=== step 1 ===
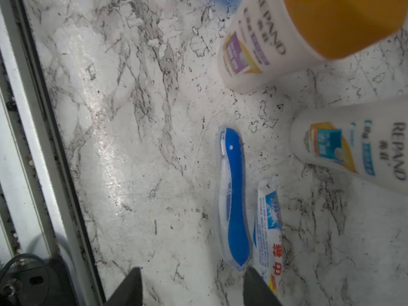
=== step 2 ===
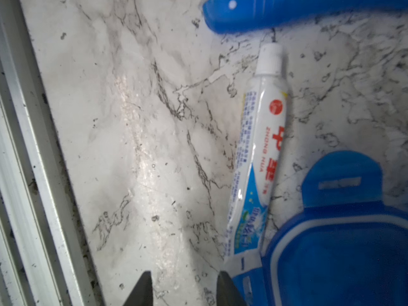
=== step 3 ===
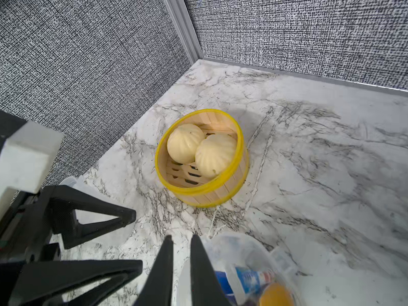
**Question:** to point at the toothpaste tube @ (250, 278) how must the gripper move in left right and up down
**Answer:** Jog 4.8 cm to the right and 4.3 cm down.

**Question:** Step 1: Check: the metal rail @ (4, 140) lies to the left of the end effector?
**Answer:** yes

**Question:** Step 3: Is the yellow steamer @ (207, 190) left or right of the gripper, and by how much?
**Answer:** For the yellow steamer @ (207, 190): 3.6 cm to the right.

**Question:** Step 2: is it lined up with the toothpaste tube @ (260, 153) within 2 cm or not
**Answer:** no

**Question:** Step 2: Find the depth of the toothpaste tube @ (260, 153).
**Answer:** Depth: 10.3 cm.

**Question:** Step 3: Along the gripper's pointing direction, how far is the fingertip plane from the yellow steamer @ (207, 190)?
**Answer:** Looks like 13.8 cm.

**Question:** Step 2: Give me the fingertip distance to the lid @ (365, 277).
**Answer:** 9.4 cm.

